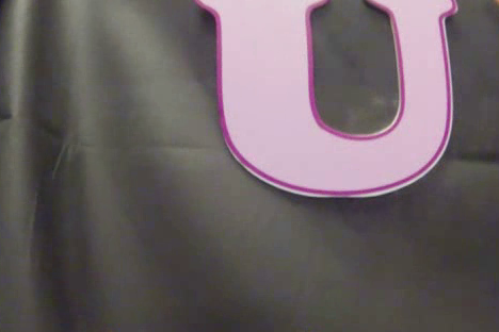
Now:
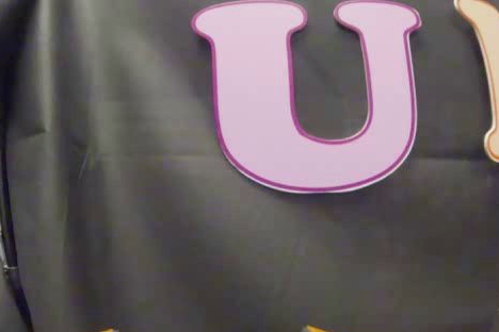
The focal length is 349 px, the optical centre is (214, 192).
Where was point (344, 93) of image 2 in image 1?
[371, 81]
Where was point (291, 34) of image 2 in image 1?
[311, 10]
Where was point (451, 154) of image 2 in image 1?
[486, 157]
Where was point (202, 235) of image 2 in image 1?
[197, 243]
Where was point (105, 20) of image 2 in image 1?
out of view
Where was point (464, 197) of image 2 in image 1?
[496, 206]
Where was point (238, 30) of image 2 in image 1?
[248, 3]
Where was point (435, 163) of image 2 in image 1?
[469, 166]
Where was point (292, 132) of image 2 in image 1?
[310, 124]
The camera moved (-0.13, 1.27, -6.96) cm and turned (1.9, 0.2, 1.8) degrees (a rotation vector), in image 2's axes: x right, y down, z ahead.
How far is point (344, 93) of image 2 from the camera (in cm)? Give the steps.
Same point in image 1: (371, 81)
Lens distortion: too large to triangulate
Depth by eye ≈ 41.3 cm
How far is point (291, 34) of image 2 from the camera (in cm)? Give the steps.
Same point in image 1: (311, 10)
Lens distortion: too large to triangulate
Depth by eye ≈ 40.8 cm
